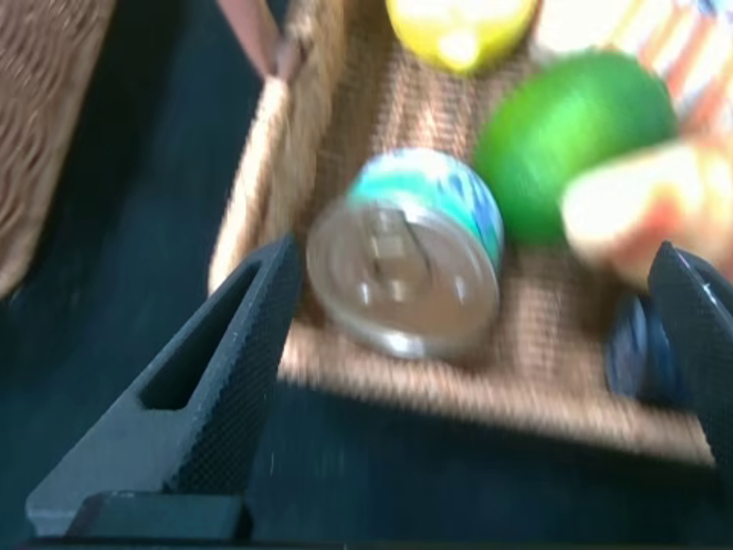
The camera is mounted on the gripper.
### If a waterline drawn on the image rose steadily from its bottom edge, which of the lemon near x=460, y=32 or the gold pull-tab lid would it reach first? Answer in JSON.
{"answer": "the gold pull-tab lid"}

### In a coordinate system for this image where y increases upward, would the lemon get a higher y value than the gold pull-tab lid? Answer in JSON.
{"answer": "yes"}

